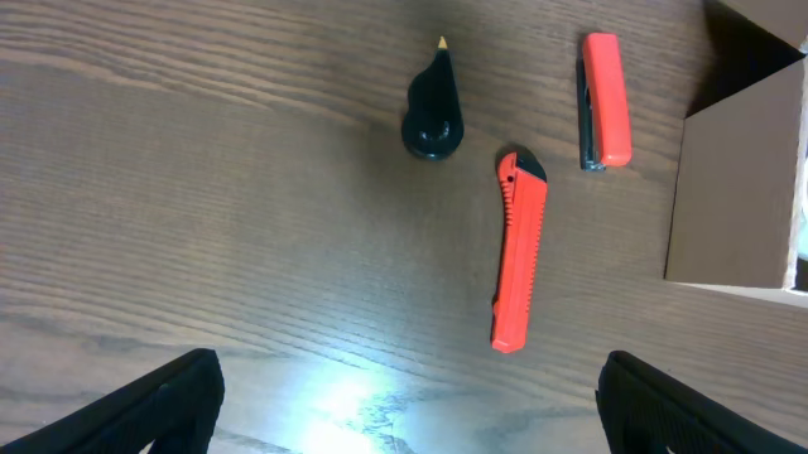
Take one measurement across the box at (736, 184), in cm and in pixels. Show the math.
Physical size ≈ 13.4 cm
Opposite edges: (736, 93), (736, 293)
Size in the image = 293 − 93 = 200 px
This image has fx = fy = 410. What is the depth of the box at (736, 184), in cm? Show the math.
Distance from the camera = focal length × physical size ÷ size in the image = 410 × 13.4 ÷ 200 = 27.5 cm
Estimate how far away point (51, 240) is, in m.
0.31
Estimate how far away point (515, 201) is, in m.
0.30
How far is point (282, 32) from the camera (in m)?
0.33
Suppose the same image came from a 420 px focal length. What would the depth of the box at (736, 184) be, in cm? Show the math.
Distance from the camera = focal length × physical size ÷ size in the image = 420 × 13.4 ÷ 200 = 28.1 cm
